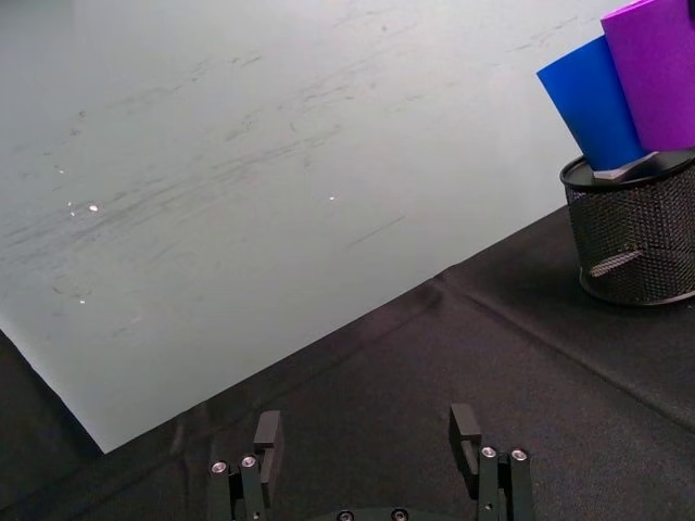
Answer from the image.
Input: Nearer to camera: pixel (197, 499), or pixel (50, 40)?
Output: pixel (197, 499)
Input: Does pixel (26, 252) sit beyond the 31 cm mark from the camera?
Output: yes
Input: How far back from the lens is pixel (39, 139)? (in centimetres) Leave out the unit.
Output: 54.9
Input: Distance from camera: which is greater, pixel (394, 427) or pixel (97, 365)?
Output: pixel (97, 365)
